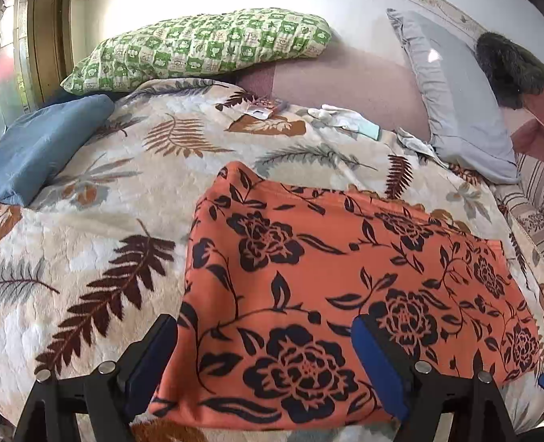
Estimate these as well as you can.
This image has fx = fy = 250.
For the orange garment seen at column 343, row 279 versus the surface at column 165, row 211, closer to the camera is the orange garment seen at column 343, row 279.
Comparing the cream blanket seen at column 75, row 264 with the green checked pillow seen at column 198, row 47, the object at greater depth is the green checked pillow.
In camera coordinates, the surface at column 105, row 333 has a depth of 0.150 meters.
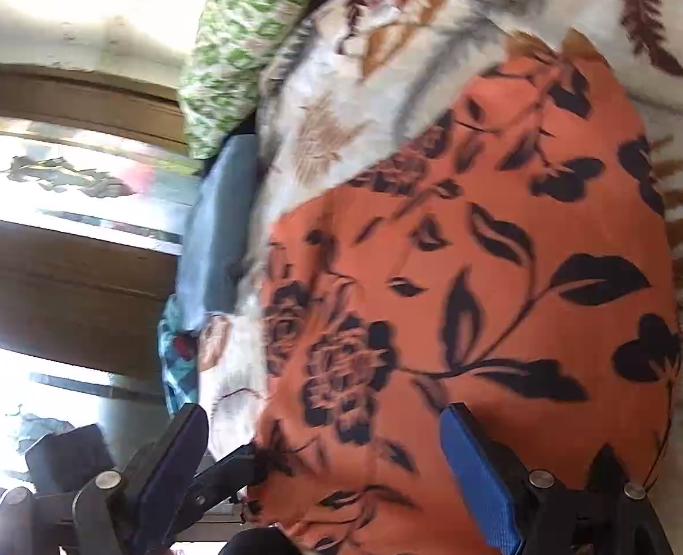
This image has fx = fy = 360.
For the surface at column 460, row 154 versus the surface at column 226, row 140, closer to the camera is the surface at column 460, row 154.
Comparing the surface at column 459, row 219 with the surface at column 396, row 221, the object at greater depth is the surface at column 396, row 221.
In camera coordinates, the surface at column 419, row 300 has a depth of 0.147 meters.
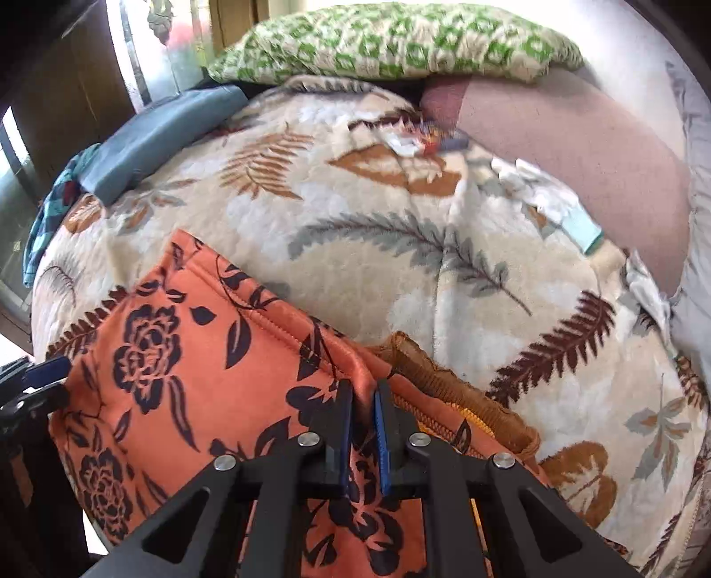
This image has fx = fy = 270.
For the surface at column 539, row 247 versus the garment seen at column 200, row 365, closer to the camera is the garment seen at column 200, row 365.
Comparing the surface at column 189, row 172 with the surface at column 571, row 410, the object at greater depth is the surface at column 189, row 172.
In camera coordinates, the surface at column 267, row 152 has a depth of 0.310 meters.
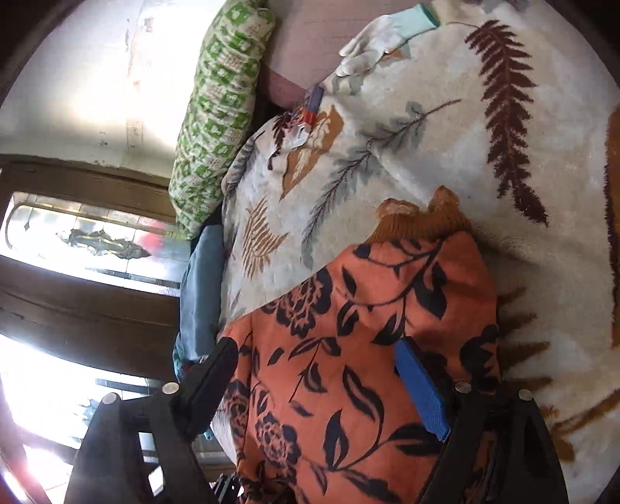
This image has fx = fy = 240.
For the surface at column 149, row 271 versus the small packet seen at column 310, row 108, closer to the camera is the small packet seen at column 310, row 108.
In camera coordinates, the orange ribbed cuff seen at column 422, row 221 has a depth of 0.106 meters.
